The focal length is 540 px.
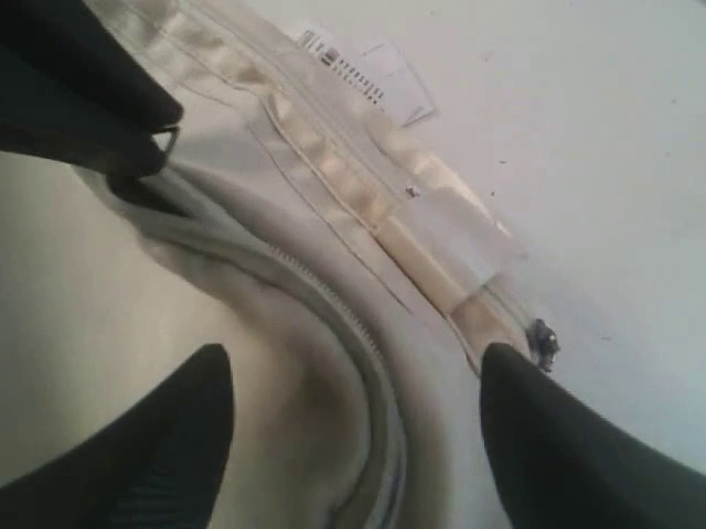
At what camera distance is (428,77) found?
13.42 inches

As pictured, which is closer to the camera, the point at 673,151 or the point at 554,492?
the point at 554,492

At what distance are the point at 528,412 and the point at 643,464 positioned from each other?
2.0 centimetres

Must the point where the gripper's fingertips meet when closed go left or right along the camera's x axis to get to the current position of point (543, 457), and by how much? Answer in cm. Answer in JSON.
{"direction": "right", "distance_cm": 2.8}

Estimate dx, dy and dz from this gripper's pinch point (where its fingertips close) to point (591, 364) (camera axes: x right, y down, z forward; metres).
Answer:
(0.132, 0.035, 0.186)

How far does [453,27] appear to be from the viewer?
34.9 centimetres

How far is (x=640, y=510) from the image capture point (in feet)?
0.200

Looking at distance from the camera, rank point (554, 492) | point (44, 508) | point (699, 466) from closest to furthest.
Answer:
point (44, 508)
point (554, 492)
point (699, 466)

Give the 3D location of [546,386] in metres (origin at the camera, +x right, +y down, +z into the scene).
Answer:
(0.034, 0.025, 0.097)

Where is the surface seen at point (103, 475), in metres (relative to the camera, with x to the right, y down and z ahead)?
(-0.031, 0.030, 0.069)

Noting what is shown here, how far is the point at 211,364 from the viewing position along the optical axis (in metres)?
0.103

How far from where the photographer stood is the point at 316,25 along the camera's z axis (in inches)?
13.73

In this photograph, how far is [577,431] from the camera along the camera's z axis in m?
0.081

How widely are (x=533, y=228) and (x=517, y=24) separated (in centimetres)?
13.4

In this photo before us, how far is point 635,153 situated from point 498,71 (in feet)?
0.320

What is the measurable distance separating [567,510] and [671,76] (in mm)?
346

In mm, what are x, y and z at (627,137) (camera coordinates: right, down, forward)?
(168, -64, 335)

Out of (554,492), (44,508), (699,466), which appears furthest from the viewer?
(699,466)

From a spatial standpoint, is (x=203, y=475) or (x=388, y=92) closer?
(x=203, y=475)

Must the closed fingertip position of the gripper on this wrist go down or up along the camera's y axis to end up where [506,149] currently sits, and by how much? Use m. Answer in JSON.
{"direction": "up", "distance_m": 0.090}

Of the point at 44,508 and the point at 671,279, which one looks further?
the point at 671,279

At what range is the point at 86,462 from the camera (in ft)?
0.240

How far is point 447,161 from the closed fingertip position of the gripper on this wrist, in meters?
0.231

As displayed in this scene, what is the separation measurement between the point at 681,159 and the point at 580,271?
97 millimetres

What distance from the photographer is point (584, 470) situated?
7.2 centimetres

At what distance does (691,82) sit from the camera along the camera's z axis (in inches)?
13.49

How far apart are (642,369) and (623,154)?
0.127m
